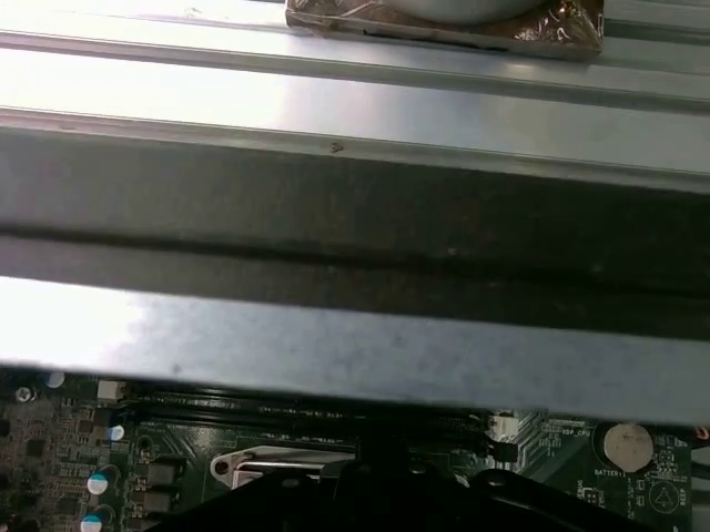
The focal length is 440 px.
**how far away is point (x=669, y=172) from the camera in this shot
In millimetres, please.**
about 219 mm

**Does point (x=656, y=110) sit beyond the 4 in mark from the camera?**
yes

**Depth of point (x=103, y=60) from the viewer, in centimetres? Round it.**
about 22 cm

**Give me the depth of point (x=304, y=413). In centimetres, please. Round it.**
about 18 cm

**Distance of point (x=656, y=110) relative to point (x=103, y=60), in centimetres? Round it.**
about 28 cm

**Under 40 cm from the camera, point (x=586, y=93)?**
yes

